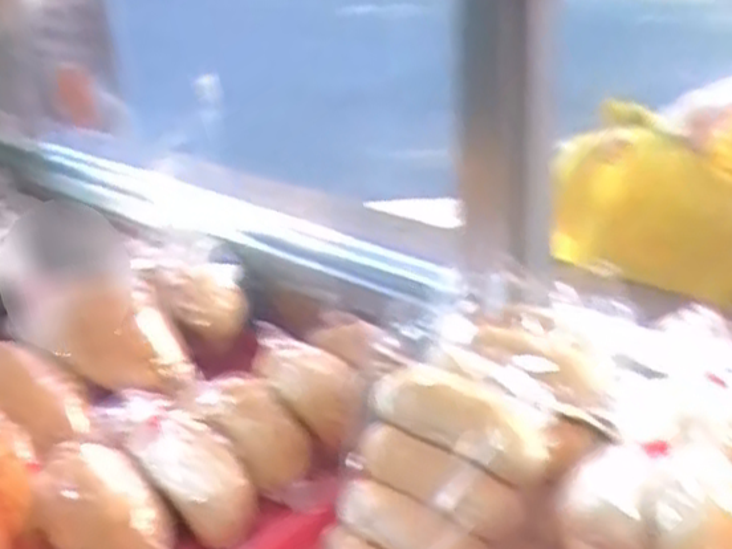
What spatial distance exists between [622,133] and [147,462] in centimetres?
55.1

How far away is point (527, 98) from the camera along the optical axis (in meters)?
0.681

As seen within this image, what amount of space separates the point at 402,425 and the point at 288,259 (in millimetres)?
310

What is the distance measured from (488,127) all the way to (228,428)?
0.299 m

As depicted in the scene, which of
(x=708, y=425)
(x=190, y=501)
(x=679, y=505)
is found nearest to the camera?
(x=679, y=505)

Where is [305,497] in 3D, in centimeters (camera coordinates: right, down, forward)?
(-4.5, 16.8, 71.2)

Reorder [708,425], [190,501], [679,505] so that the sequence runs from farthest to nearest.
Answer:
[190,501] > [708,425] > [679,505]

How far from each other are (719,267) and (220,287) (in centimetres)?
47.7

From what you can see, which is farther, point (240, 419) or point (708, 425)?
point (240, 419)

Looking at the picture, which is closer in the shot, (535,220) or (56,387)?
(535,220)

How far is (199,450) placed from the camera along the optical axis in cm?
68.9

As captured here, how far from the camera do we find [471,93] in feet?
2.230

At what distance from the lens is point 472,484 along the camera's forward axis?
0.596m

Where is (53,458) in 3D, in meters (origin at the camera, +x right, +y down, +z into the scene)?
(-0.231, 0.136, 0.698)

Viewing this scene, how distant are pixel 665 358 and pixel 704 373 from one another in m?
0.077

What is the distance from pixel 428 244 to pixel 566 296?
490mm

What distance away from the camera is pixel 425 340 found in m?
0.648

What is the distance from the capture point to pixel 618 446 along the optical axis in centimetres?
55.0

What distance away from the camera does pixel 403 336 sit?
2.126 feet

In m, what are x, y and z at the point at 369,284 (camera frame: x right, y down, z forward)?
(0.003, 0.009, 0.897)

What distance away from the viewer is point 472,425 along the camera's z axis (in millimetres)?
608

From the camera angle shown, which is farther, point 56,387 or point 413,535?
point 56,387

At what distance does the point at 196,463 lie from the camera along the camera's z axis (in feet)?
2.234
